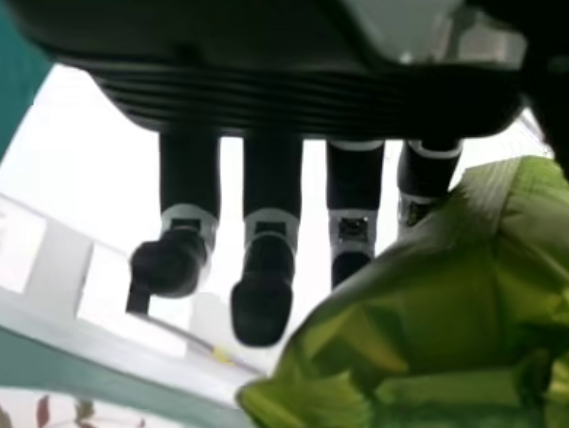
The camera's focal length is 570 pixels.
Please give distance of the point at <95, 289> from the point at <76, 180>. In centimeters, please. 10.3
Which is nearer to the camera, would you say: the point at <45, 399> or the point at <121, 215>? point at <45, 399>
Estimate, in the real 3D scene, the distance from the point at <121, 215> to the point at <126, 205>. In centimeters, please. 1.0
